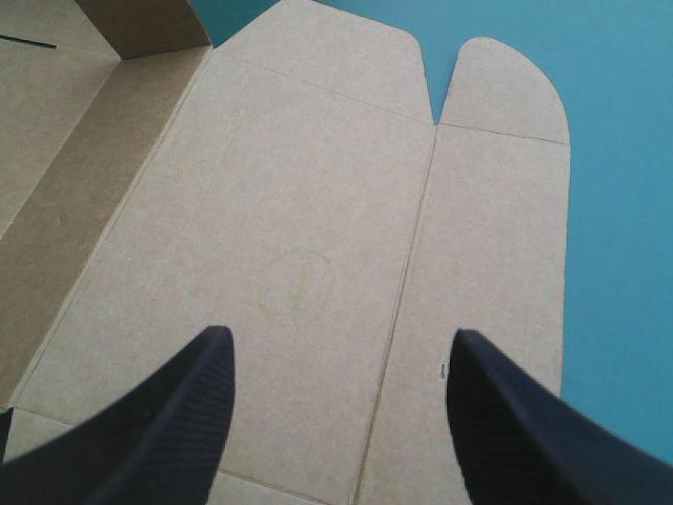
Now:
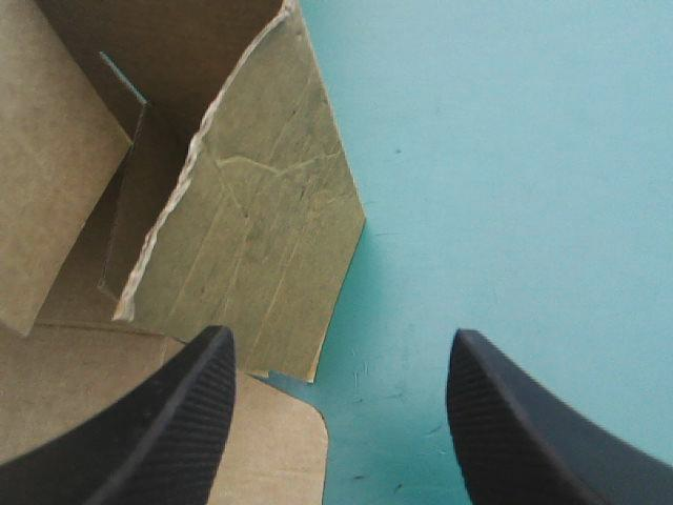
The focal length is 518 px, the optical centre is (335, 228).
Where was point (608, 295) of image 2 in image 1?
hidden
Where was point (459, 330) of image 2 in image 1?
on the gripper
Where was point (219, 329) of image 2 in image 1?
on the gripper
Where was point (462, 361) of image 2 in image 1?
on the gripper
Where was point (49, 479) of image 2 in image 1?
on the gripper
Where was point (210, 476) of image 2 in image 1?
on the gripper
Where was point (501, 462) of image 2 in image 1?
on the gripper
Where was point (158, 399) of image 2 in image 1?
on the gripper
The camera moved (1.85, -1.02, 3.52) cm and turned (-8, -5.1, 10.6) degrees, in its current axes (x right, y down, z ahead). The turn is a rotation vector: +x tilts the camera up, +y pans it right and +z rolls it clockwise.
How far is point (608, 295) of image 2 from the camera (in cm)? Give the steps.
Match in image 1: hidden, so can't triangulate
Estimated depth ≈ 26.7 cm
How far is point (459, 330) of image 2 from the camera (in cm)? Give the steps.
Match in image 1: it moves with the camera, so can't triangulate
Estimated depth ≈ 11.9 cm
